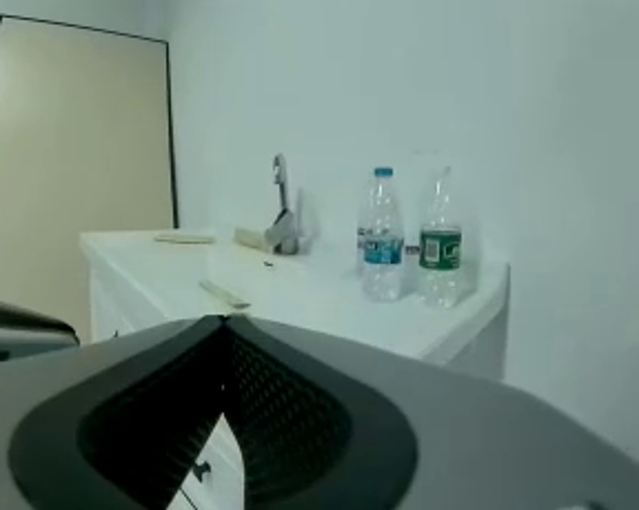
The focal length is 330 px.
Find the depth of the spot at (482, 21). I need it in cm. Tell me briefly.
The depth of the spot at (482, 21) is 51.5 cm.
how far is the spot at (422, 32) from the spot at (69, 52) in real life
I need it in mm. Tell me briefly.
The straight-line distance between the spot at (69, 52) and the spot at (422, 32) is 1555 mm.
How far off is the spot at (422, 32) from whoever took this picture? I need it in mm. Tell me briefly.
Along the camera's viewing axis, the spot at (422, 32) is 597 mm out.
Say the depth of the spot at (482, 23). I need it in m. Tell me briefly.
From where the picture was taken, the spot at (482, 23) is about 0.516 m away.
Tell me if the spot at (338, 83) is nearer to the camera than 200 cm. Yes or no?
yes
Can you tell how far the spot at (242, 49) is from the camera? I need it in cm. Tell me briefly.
The z-distance from the camera to the spot at (242, 49) is 99.8 cm.
